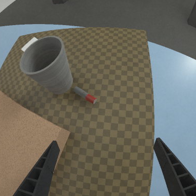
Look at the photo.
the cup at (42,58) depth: 7.6 inches.
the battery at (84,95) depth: 8.1 inches.
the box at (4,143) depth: 6.0 inches.
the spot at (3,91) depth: 9.6 inches.
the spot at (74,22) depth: 57.2 inches.
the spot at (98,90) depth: 8.5 inches.
